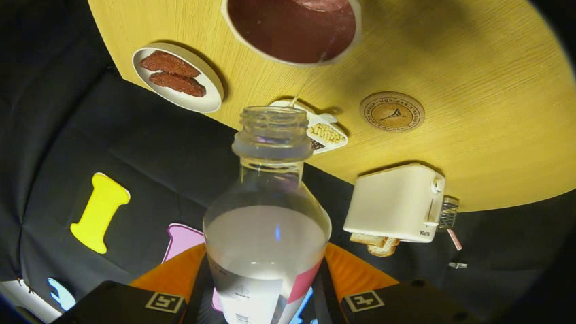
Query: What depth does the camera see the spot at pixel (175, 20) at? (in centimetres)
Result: It's roughly 23.8 centimetres from the lens.
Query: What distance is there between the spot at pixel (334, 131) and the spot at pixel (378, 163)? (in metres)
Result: Estimated: 0.179 metres.
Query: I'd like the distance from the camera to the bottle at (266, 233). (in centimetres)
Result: Depth: 8.4 centimetres.
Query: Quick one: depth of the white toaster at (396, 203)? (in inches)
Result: Its depth is about 14.8 inches.
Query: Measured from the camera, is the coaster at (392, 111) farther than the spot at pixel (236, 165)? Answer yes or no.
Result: no
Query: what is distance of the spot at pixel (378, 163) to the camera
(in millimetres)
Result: Roughly 496 millimetres.
